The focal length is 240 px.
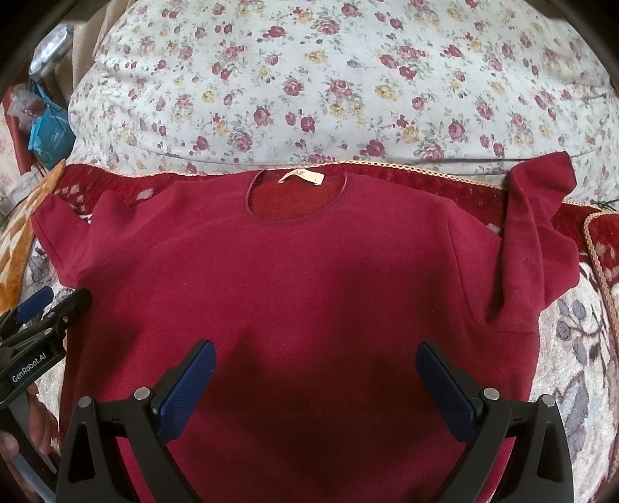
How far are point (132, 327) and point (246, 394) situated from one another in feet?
0.355

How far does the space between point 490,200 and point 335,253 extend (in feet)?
0.768

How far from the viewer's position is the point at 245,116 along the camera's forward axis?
10.65 inches

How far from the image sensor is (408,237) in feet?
0.569

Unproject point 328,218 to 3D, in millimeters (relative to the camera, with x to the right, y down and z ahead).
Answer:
(14, -48, 199)

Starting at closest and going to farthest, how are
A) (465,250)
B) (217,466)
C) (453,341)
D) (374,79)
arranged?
1. (217,466)
2. (453,341)
3. (465,250)
4. (374,79)

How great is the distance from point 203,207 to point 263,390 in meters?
0.200

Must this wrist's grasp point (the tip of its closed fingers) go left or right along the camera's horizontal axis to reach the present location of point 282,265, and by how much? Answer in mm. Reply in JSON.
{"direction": "left", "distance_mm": 22}

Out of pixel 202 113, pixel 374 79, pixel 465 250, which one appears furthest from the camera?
pixel 202 113

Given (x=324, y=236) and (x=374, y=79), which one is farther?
(x=374, y=79)

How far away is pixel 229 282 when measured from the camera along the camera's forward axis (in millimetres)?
166

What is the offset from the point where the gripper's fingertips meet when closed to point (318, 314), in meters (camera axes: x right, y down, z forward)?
(0.003, -0.012, 0.016)

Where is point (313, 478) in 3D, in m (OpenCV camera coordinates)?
(0.001, 0.101, 0.086)

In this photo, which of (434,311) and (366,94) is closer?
(434,311)

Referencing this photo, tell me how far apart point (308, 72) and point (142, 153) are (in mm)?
337

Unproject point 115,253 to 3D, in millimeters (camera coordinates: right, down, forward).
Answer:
(-198, -22, 179)

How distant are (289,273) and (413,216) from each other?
0.116m

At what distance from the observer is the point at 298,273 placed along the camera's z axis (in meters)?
0.166

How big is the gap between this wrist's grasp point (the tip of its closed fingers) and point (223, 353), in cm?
5.7

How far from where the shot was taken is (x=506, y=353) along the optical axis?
0.091 meters

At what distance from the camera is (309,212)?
0.686 feet

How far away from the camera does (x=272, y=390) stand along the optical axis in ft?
0.388

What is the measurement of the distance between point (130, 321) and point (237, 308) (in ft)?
0.310

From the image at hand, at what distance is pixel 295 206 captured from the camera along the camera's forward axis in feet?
0.718

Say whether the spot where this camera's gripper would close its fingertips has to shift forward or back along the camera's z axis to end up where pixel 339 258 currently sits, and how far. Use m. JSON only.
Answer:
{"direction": "forward", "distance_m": 0.041}

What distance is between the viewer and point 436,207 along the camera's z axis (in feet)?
0.615
